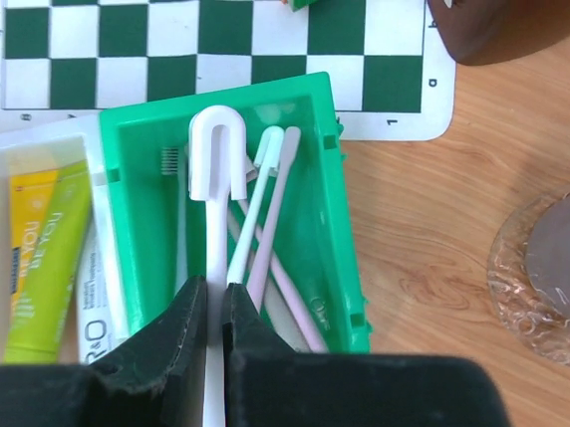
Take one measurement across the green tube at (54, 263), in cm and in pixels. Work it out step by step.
Actual span ≈ 2.6 cm
Endpoints: (32, 259), (75, 268)
Apparent span = √((75 - 32)² + (268 - 259)²) = 44 px
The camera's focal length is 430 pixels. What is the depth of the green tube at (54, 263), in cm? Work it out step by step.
Distance from the camera = focal length · actual span / apparent span = 430 · 2.6 / 44 = 25.4 cm
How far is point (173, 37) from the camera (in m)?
0.295
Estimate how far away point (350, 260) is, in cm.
21.1
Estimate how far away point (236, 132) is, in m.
0.131
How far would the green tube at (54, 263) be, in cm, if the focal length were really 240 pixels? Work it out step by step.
Distance from the camera = focal length · actual span / apparent span = 240 · 2.6 / 44 = 14.2 cm
